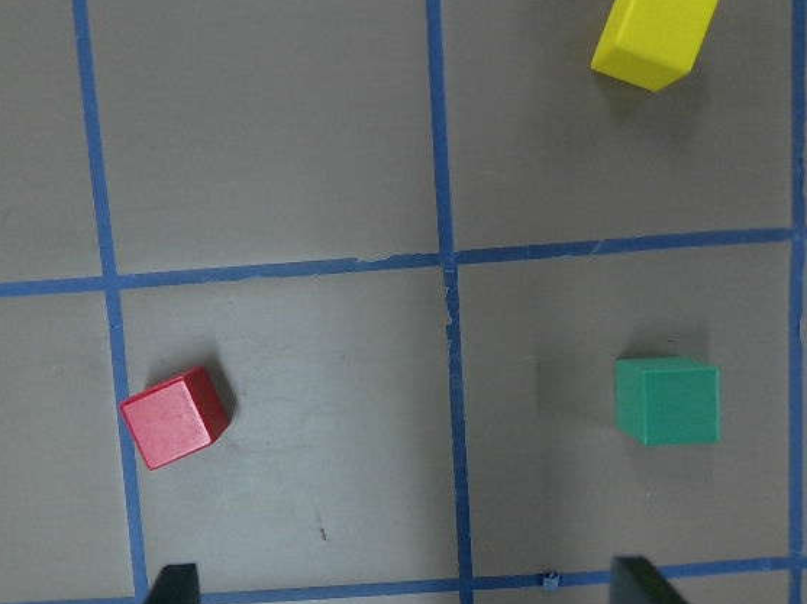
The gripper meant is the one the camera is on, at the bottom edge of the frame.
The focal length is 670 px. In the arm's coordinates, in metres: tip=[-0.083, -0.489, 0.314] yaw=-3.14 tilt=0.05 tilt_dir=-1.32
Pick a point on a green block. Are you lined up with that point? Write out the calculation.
Green block: at (667, 396)
Going straight down, the gripper lands at: (374, 387)
Error right in the image ≈ 0.185 m
Error up in the image ≈ -0.001 m
Image right, in the arm's axes = (cos(yaw), sin(yaw)) = (cos(-3.14), sin(-3.14)) = (-1.000, -0.002)
Image up, in the arm's axes = (-sin(yaw), cos(yaw)) = (0.002, -1.000)
Move = error right × image right + error up × image up = 0.185 × (-1.000, -0.002) + (-0.001) × (0.002, -1.000) = (-0.185, 0.001) m
Target = tip + move = (-0.083, -0.489) + (-0.185, 0.001) = (-0.268, -0.488) m
Distance to move = √((-0.185)² + 0.001²) = 0.185 m
Lined up (within 0.02 m)? 0.185 ≥ 0.02, so no
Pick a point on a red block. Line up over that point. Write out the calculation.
Red block: at (177, 417)
Going straight down, the gripper lands at: (374, 387)
Error right in the image ≈ -0.130 m
Error up in the image ≈ -0.011 m
Image right, in the arm's axes = (cos(yaw), sin(yaw)) = (cos(-3.14), sin(-3.14)) = (-1.000, -0.002)
Image up, in the arm's axes = (-sin(yaw), cos(yaw)) = (0.002, -1.000)
Move = error right × image right + error up × image up = -0.130 × (-1.000, -0.002) + (-0.011) × (0.002, -1.000) = (0.130, 0.011) m
Target = tip + move = (-0.083, -0.489) + (0.130, 0.011) = (0.047, -0.478) m
Distance to move = √(0.130² + 0.011²) = 0.130 m
Lined up before moving (within 0.02 m)? 0.130 ≥ 0.02, so no
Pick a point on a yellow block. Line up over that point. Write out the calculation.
Yellow block: at (654, 34)
Going straight down, the gripper lands at: (374, 387)
Error right in the image ≈ 0.171 m
Error up in the image ≈ 0.220 m
Image right, in the arm's axes = (cos(yaw), sin(yaw)) = (cos(-3.14), sin(-3.14)) = (-1.000, -0.002)
Image up, in the arm's axes = (-sin(yaw), cos(yaw)) = (0.002, -1.000)
Move = error right × image right + error up × image up = 0.171 × (-1.000, -0.002) + 0.220 × (0.002, -1.000) = (-0.171, -0.220) m
Target = tip + move = (-0.083, -0.489) + (-0.171, -0.220) = (-0.254, -0.709) m
Distance to move = √((-0.171)² + (-0.220)²) = 0.279 m
Lined up before moving (within 0.02 m)? 0.279 ≥ 0.02, so no
